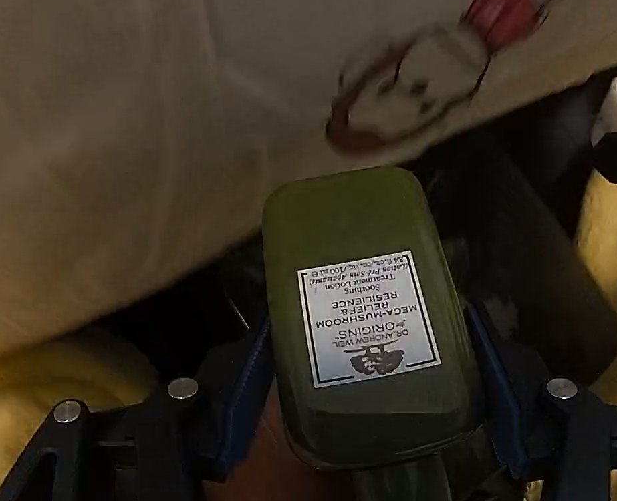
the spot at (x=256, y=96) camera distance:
4.5 inches
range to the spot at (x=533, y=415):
2.7 inches
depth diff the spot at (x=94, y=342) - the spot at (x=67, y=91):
8.4 inches
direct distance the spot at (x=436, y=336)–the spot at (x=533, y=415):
1.1 inches
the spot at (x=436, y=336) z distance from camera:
3.5 inches
